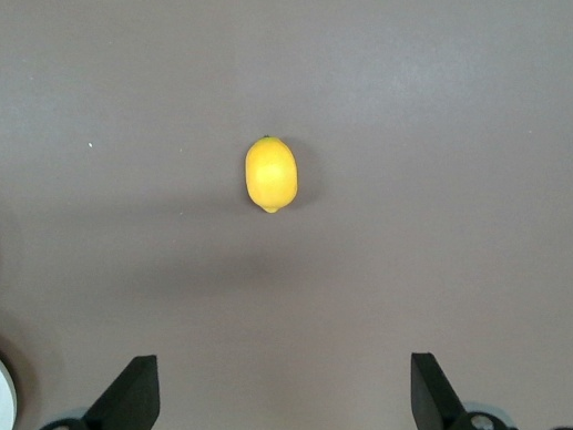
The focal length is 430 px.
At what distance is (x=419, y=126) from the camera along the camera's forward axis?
0.53 m

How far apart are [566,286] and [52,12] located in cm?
75.7

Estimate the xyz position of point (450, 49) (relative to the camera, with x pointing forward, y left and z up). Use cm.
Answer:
(51.1, -20.2, 20.5)

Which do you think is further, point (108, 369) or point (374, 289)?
point (108, 369)

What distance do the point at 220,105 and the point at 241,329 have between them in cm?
30.7

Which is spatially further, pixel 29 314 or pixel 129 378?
pixel 29 314

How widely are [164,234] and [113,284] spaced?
10.5 cm

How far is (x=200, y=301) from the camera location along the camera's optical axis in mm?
606

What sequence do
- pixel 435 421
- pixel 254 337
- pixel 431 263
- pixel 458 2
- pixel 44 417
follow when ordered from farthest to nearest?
pixel 44 417
pixel 254 337
pixel 431 263
pixel 458 2
pixel 435 421

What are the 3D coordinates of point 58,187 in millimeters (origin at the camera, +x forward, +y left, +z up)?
(590, 305, 37)

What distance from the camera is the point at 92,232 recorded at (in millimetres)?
599

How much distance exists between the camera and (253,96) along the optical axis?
21.40 inches

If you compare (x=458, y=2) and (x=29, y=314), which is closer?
(x=458, y=2)

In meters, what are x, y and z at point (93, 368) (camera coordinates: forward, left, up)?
(0.642, 0.279, -0.223)

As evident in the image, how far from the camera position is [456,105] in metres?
0.52

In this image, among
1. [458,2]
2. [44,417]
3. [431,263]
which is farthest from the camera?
[44,417]

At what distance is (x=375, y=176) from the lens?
55.1 centimetres

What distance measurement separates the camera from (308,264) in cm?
58.2

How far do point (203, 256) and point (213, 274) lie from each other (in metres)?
0.03

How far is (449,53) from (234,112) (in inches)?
10.95

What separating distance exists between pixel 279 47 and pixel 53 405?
23.97 inches

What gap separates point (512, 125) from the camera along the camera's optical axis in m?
0.52

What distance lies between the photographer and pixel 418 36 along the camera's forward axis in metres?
0.51
